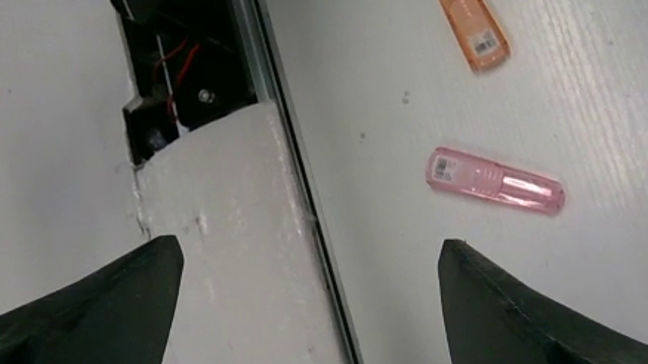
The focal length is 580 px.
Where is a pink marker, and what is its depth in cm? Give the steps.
Location: (456, 172)
Edges: (427, 164), (563, 202)
Span in pixels = sqrt((563 - 427)**2 + (202 - 164)**2) = 141 px
Real span ~ 8.6 cm
Depth = focal length * real span / span in pixels = 580 * 8.6 / 141 = 35.4 cm
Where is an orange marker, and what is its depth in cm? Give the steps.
Location: (483, 40)
Edges: (448, 20), (484, 2)
Span in pixels = sqrt((484 - 448)**2 + (20 - 2)**2) = 40 px
Real span ~ 2.5 cm
Depth = focal length * real span / span in pixels = 580 * 2.5 / 40 = 36.2 cm
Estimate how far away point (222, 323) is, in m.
0.443
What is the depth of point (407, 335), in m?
0.386
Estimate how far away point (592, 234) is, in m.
0.345
